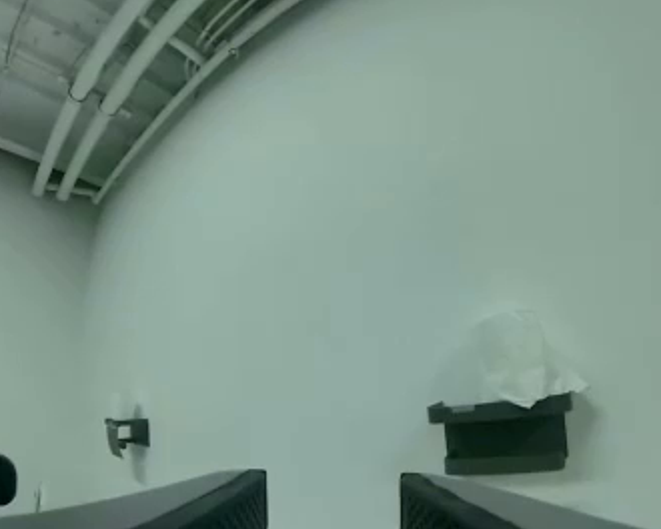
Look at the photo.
Q1. camera-to-surface at <99, 241> minus camera-to-surface at <343, 447>?
[A] 125.5 centimetres
[B] 72.7 centimetres
A1. [A]

Q2. In terms of distance from the camera, by what margin does the surface at <95, 95> exceed the surface at <337, 303>?
[A] 148.3 centimetres
[B] 69.1 centimetres
A2. [B]

Q3. How much distance lies between the surface at <205, 445> and the surface at <223, 123>, point to point?
[A] 288.2 centimetres
[B] 108.6 centimetres
[C] 469.4 centimetres
[D] 176.9 centimetres
A3. [B]

Q4. Estimate depth: the surface at <223, 123>.
[A] 108.9 centimetres
[B] 237.3 centimetres
[C] 50.0 centimetres
A4. [A]

Q5. How far is the surface at <205, 445> from me, looking through this camera?
[A] 37.6 centimetres
[B] 21.6 centimetres
[C] 65.3 centimetres
A5. [C]

Q6. What's the depth to the surface at <151, 89>?
[A] 34.5 centimetres
[B] 96.5 centimetres
[C] 161.4 centimetres
[D] 57.7 centimetres
A6. [C]

